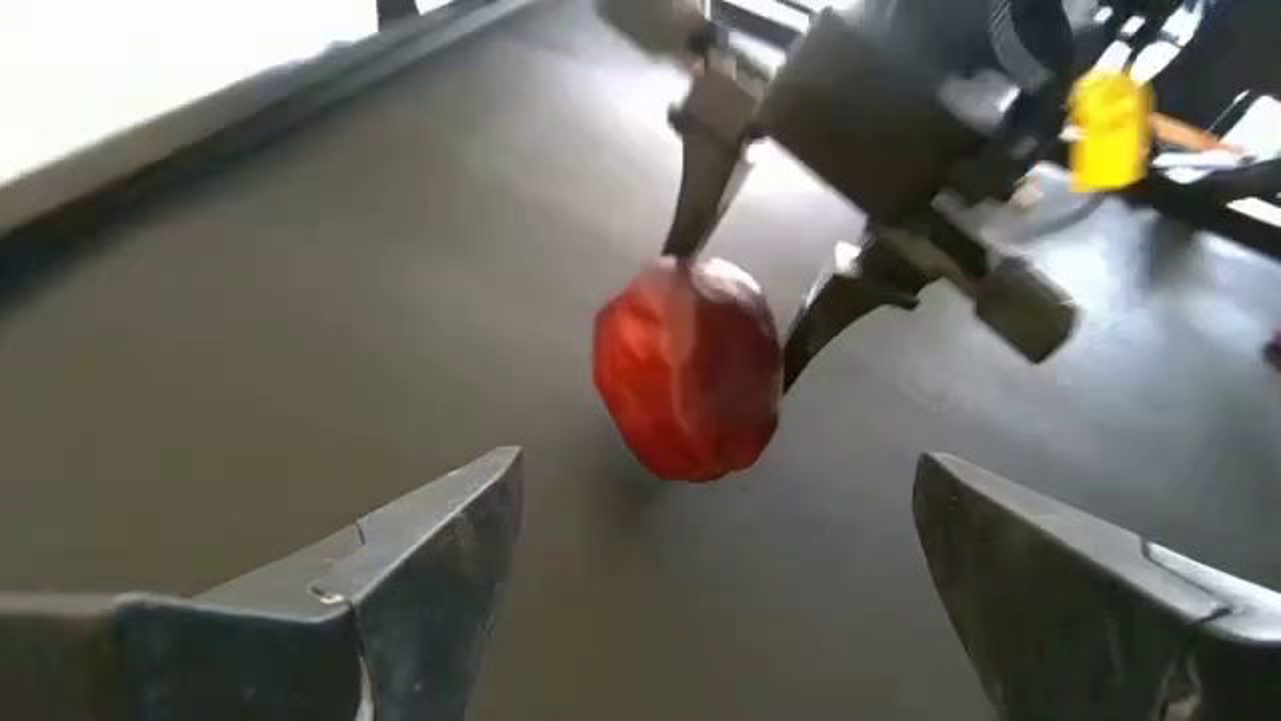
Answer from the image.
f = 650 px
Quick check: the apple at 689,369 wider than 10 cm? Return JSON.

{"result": false}

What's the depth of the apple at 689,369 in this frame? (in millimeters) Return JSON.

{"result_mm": 209}

